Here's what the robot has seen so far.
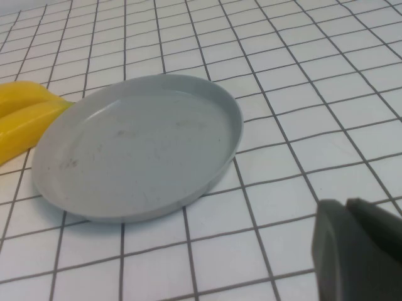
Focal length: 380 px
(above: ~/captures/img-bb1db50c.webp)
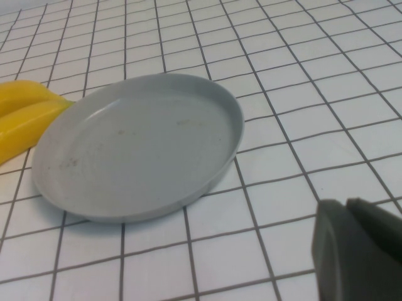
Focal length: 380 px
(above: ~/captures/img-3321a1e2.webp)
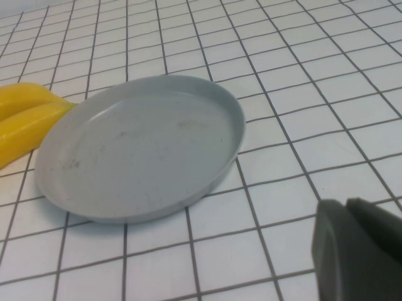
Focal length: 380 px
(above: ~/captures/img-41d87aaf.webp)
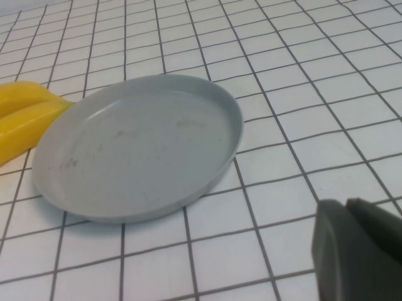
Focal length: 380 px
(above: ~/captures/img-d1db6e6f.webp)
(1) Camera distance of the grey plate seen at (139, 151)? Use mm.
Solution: 353
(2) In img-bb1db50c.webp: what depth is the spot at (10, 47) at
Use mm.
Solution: 598
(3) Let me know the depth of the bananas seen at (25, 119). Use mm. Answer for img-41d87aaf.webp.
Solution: 375
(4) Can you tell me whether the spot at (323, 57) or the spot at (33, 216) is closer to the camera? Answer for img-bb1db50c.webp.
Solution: spot at (33, 216)
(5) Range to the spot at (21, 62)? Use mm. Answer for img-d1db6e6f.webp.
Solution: 550
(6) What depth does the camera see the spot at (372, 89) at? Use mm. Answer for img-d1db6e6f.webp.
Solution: 366
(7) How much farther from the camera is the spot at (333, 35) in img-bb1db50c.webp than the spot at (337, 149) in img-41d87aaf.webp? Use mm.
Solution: 136
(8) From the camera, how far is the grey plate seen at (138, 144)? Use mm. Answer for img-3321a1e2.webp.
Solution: 358
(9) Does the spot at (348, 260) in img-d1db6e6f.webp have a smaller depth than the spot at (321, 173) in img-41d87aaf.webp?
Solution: yes
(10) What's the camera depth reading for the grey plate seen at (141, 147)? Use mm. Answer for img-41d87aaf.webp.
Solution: 358
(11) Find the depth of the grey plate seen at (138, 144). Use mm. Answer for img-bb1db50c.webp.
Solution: 360
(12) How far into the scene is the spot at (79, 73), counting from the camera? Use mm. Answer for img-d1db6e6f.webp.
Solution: 495
